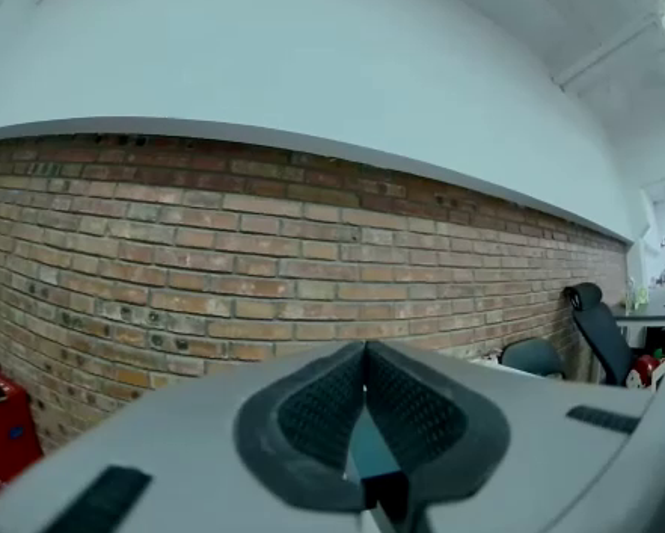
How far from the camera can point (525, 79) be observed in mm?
853

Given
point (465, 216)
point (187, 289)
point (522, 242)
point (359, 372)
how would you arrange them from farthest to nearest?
point (522, 242), point (465, 216), point (187, 289), point (359, 372)

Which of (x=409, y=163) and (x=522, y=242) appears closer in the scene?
(x=409, y=163)

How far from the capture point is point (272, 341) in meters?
0.62

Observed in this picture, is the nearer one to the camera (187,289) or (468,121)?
(187,289)

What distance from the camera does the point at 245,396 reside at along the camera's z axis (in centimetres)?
7.0

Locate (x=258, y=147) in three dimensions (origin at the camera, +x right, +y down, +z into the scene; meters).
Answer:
(-0.236, -0.359, 0.634)

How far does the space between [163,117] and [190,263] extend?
390 mm

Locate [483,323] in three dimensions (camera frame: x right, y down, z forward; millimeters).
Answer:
(580, 243, 779)

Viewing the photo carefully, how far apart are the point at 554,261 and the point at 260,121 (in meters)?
1.52

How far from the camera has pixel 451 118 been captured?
0.65 metres

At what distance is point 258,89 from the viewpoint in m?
0.50

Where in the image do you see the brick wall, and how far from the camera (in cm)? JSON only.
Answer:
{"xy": [255, 255], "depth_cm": 62.3}

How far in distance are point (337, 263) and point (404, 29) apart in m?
1.05

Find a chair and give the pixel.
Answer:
[599, 334]

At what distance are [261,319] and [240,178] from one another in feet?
1.32

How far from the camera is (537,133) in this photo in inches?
31.51

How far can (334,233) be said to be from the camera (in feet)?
2.21

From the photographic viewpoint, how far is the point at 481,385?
0.07 meters
